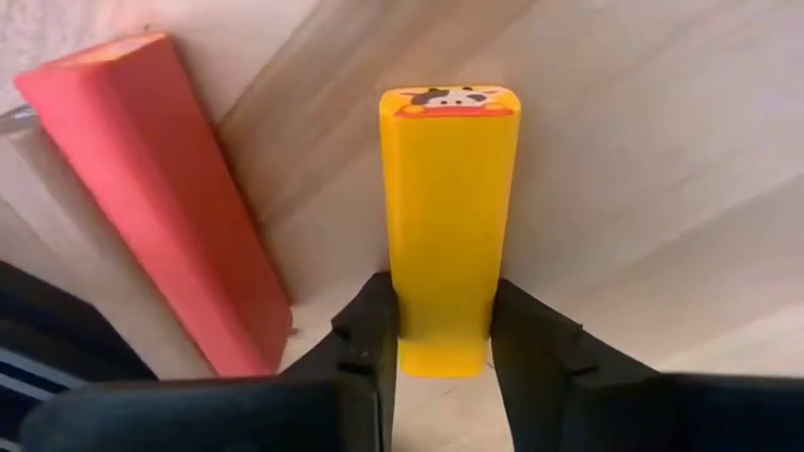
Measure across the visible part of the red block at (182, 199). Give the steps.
Actual span ≈ 2.5 cm
Endpoints: (123, 239), (228, 169)
Span in the image = √((228 - 123)² + (239 - 169)²) = 126 px
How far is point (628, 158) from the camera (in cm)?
9.3
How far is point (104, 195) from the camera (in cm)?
7.2
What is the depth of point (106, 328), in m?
0.115
